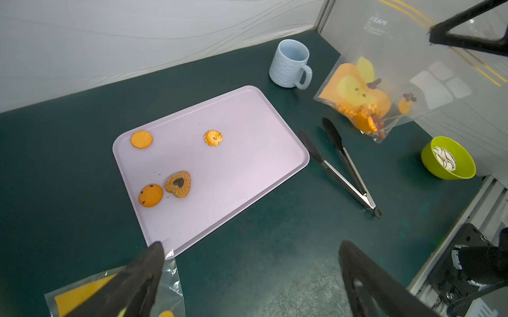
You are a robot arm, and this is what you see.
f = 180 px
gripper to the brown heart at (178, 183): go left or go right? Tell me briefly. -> Left for the brown heart at (178, 183).
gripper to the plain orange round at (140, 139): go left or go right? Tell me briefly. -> Left for the plain orange round at (140, 139).
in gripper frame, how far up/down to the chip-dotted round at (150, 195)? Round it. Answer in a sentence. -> The up/down offset of the chip-dotted round at (150, 195) from the tool axis, in the gripper's own frame, is 14 cm down.
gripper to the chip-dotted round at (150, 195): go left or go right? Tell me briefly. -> Left for the chip-dotted round at (150, 195).
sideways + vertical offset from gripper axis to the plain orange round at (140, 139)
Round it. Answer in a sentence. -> To center the plain orange round at (140, 139) on the tool axis, the gripper moves 24 cm to the left and 6 cm down.
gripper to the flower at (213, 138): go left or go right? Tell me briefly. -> Left for the flower at (213, 138).
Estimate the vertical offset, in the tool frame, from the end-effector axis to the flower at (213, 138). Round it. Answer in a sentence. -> The gripper's vertical error to the flower at (213, 138), expressed in its own frame, is 7 cm down.
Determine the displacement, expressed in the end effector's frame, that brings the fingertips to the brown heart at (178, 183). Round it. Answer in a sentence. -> The hand-frame displacement from the fingertips to the brown heart at (178, 183) is 15 cm to the left, 13 cm down and 23 cm forward.
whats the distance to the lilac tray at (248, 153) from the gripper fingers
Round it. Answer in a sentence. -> The gap is 33 cm.
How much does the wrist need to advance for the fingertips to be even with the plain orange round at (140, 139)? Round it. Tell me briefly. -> About 30 cm, forward only.
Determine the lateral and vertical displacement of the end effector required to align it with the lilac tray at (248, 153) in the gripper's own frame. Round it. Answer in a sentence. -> To line the gripper up with the lilac tray at (248, 153) in its own frame, it should move 1 cm to the left and 10 cm down.
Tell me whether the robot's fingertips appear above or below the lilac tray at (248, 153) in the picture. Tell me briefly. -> In the picture, the robot's fingertips are below the lilac tray at (248, 153).
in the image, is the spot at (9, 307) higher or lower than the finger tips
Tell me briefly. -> In the image, the spot at (9, 307) appears lower than the finger tips.
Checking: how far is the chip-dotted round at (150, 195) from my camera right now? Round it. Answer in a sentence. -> The chip-dotted round at (150, 195) sits about 34 cm away.
